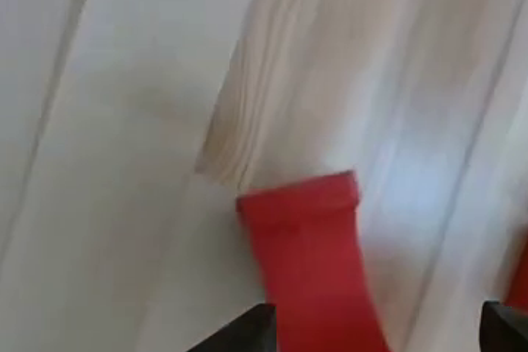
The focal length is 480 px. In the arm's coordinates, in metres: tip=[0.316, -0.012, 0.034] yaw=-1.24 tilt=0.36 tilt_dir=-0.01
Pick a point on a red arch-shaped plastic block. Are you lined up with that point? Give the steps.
Red arch-shaped plastic block: at (319, 296)
Going straight down, the gripper lands at: (361, 312)
Gap right in the picture ≈ -0.010 m
Gap up in the picture ≈ 0.005 m
Picture right, in the arm's axes = (cos(yaw), sin(yaw)) = (cos(-1.24), sin(-1.24)) = (0.325, -0.946)
Picture up, in the arm's axes = (-sin(yaw), cos(yaw)) = (0.946, 0.325)
Move = gap right · picture right + gap up · picture up = -0.010 · (0.325, -0.946) + 0.005 · (0.946, 0.325) = (0.001, 0.011) m
New position = tip + move = (0.316, -0.012) + (0.001, 0.011) = (0.317, -0.001) m
Distance to move = √(0.001² + 0.011²) = 0.011 m
Lined up (within 0.02 m)? 0.011 < 0.02, so yes
